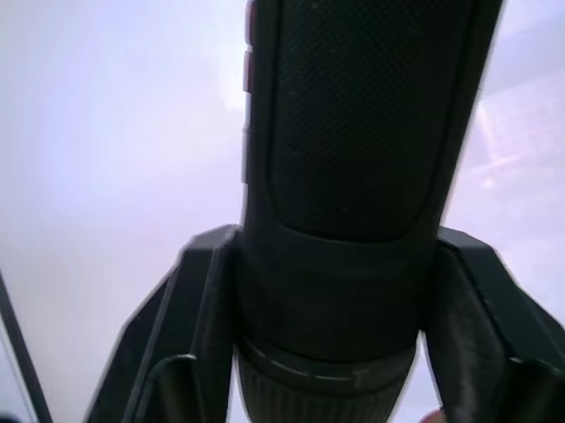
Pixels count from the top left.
Would you say the point at (531, 148) is behind the point at (346, 408), depth-wise, from the camera's view? yes
Depth estimate for the point at (429, 333), please. Use inches. 3.2 in
Pick the farther one: the point at (510, 283) or the point at (556, 106). the point at (556, 106)
Compare the depth of the point at (532, 147) and the point at (257, 356). Which is farther? the point at (532, 147)
Could you tell me how far apart the point at (429, 333) and the point at (556, 106) really are, in inches? 22.0 in
